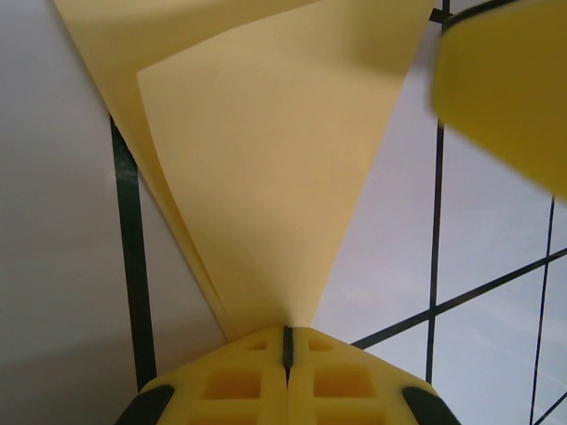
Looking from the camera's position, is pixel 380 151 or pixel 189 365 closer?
pixel 189 365

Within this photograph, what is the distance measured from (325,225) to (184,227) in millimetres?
39

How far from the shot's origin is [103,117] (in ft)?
0.22

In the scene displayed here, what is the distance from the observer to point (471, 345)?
155 mm

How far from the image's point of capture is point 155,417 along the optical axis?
0.181 feet

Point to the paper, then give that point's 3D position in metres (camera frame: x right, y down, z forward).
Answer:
(256, 172), at (-0.006, -0.009, 0.085)

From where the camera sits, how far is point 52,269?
0.06 metres

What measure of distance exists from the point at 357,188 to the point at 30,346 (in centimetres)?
8.3

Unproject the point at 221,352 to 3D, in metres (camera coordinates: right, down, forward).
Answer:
(-0.013, 0.029, 0.076)

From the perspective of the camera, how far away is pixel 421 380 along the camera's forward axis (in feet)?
0.22

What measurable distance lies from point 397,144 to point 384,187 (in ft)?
0.04

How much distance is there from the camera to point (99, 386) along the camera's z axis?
0.234 feet

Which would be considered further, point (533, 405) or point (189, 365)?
point (533, 405)

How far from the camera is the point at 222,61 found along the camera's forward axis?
0.252 ft

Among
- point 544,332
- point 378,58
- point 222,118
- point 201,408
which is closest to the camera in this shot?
point 201,408

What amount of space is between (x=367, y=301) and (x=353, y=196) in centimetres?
3.4

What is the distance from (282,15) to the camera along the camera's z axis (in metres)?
0.08

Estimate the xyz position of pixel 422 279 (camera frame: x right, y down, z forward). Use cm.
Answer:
(4.8, 2.3, 12.8)
